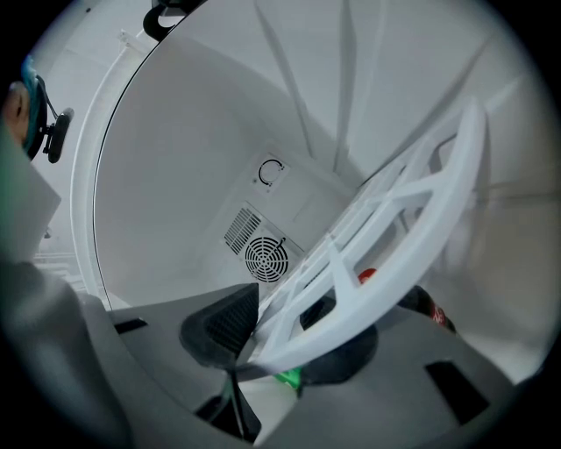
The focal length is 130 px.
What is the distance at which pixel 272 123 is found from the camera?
0.139 meters

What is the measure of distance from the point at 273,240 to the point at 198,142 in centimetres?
17.3

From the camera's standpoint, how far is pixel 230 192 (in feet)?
0.769

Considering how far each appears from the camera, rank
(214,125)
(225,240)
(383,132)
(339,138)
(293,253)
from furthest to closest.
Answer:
(225,240) → (293,253) → (214,125) → (339,138) → (383,132)

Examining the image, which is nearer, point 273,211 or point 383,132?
point 383,132

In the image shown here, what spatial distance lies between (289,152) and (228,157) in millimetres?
96

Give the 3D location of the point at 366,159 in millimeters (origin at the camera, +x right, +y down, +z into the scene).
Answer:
(67, -48, 88)

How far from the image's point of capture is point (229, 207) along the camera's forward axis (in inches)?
9.67

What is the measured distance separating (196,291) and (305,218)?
0.906 feet

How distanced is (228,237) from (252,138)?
18.3 cm

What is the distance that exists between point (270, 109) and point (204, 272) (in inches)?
13.19

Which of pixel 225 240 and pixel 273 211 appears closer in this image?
pixel 273 211

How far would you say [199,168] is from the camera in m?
0.154

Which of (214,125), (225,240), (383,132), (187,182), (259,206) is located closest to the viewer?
(383,132)

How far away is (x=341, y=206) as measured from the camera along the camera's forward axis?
7.18 inches

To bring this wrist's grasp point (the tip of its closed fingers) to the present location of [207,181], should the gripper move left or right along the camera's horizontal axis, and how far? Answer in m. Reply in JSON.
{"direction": "left", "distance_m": 0.104}

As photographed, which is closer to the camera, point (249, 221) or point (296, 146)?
point (296, 146)

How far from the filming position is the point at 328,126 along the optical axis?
0.275 feet

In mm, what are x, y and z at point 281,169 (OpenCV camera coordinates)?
(1, -82, 209)

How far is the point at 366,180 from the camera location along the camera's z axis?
4.59 inches

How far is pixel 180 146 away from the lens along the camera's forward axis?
0.114 metres

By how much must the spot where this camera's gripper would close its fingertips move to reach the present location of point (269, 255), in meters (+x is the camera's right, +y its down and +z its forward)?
(-0.011, 0.005, 0.101)

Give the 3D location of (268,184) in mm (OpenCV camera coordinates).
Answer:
(-21, -59, 218)

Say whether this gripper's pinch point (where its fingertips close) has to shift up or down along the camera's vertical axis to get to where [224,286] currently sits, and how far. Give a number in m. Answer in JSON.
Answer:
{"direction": "down", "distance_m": 0.093}

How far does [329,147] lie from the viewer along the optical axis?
112 mm

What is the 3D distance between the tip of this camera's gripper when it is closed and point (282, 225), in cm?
11.5

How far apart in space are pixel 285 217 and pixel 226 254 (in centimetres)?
14.6
